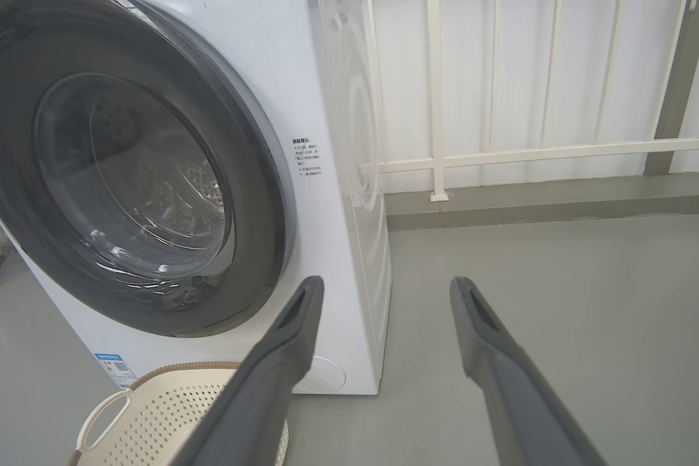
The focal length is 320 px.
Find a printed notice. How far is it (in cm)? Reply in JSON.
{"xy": [308, 164], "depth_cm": 38.6}
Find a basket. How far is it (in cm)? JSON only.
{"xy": [170, 397], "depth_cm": 56.2}
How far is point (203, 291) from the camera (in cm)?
46.6
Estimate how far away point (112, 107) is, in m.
0.42
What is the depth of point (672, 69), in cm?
96.1
